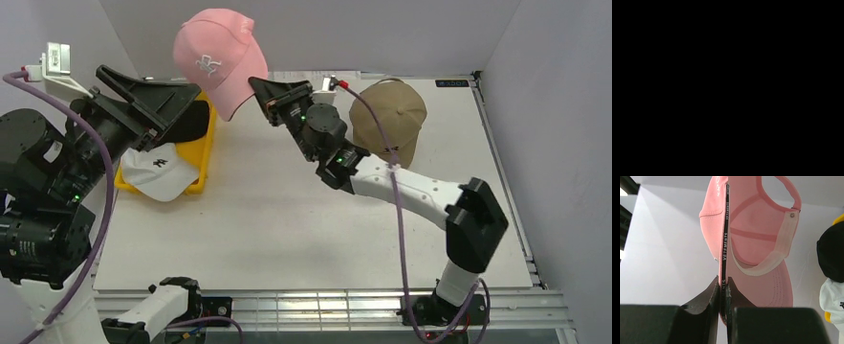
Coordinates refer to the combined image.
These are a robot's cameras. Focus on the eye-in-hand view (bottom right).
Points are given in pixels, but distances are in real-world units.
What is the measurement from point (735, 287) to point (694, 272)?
1.817 ft

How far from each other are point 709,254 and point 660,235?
9.80 inches

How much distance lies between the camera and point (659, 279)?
64.5 cm

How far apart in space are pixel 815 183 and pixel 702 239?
49.4 cm

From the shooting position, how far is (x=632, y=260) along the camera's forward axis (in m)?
0.668

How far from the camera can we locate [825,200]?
628 millimetres

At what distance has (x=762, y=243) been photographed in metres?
0.244

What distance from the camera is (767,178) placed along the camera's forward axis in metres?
0.568

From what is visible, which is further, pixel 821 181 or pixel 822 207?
pixel 822 207

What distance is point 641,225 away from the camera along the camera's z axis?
68.8cm

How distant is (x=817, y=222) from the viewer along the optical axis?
644 millimetres

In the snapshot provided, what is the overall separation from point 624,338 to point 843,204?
82.9 cm

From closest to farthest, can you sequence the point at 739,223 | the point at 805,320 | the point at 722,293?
the point at 805,320, the point at 722,293, the point at 739,223

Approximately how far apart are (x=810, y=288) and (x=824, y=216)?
0.323 meters

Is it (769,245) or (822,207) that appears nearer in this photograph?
(769,245)

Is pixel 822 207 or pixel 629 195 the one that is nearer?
pixel 822 207

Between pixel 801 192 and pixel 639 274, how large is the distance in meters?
0.787

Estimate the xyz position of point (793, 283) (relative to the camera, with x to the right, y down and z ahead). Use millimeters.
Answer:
(251, 96, 601)

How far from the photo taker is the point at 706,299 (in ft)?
0.290

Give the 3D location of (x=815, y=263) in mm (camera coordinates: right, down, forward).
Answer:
(346, 16, 611)

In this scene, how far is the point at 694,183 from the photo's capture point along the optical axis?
2.130ft

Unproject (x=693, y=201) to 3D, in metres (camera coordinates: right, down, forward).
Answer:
(-0.177, -0.272, 0.683)

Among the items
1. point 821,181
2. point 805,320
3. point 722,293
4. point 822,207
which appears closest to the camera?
point 805,320
